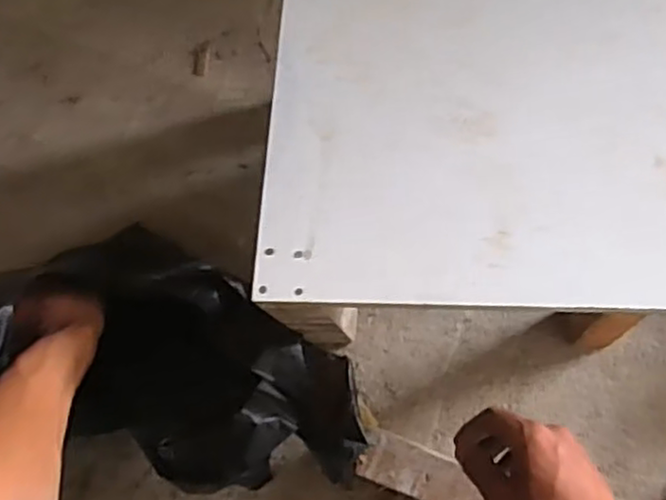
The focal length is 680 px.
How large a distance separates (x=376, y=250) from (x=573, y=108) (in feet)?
0.55

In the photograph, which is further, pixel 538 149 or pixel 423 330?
pixel 423 330

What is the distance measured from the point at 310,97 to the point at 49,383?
244mm

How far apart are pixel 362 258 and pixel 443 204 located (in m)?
0.06

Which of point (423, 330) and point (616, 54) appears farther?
point (423, 330)

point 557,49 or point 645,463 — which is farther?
point 645,463

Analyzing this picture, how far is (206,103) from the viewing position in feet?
2.38

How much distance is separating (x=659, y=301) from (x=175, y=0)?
1.977 feet

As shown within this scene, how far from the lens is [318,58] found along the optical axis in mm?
480

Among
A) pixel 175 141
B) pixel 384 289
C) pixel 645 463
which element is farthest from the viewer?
pixel 175 141

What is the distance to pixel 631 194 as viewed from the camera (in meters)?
0.42

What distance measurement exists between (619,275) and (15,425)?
35.8 cm

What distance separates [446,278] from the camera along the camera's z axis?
1.396 feet

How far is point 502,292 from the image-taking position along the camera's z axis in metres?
0.41

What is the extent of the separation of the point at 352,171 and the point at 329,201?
2.6cm

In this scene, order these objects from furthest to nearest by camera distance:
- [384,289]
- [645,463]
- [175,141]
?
[175,141] > [645,463] > [384,289]

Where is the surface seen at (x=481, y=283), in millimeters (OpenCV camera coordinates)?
(95, 21, 419)

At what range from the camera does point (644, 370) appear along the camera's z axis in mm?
594

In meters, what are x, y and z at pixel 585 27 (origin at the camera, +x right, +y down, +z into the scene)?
(0.182, -0.161, 0.460)

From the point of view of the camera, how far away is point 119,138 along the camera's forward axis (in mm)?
727

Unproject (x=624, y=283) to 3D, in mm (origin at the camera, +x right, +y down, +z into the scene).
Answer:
(188, 21, 408)

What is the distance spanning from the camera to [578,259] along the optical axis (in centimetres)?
41.5

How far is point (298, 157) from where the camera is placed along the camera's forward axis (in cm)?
46.0
